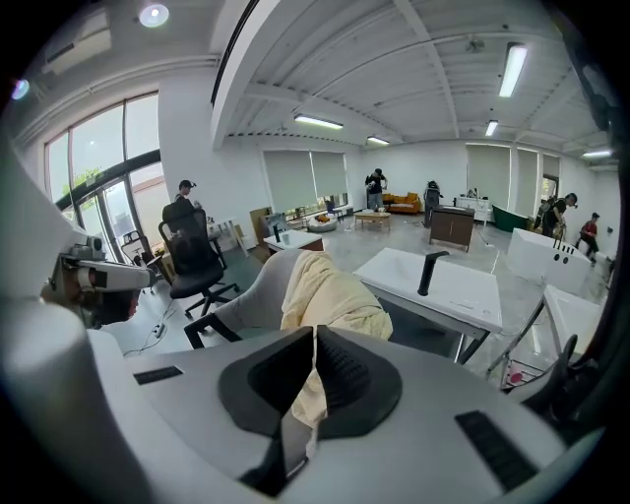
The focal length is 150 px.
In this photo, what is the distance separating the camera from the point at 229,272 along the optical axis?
88.89 inches

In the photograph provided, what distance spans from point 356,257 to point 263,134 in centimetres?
380.8

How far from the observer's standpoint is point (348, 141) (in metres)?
4.522

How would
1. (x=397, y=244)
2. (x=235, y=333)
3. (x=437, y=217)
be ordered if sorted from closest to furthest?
(x=235, y=333)
(x=437, y=217)
(x=397, y=244)

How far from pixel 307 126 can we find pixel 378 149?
3188mm

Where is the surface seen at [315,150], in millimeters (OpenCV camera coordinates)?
(-13, -3368, 4302)

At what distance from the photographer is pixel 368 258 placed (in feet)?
8.181

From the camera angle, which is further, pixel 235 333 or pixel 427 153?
pixel 427 153

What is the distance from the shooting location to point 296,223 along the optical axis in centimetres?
454.2

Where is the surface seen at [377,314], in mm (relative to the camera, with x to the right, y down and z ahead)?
(96, 96, 213)

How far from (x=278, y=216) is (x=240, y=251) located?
1.242m

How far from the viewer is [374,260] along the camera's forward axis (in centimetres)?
86.3

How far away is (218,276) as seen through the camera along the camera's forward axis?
113.9 centimetres

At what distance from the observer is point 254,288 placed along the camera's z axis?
430mm

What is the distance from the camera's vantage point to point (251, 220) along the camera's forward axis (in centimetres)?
362.8

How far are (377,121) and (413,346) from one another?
4738 millimetres

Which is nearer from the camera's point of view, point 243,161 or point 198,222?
point 198,222

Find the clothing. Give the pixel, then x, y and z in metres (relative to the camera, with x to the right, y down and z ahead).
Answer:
(330, 296), at (0.022, 0.068, 0.225)
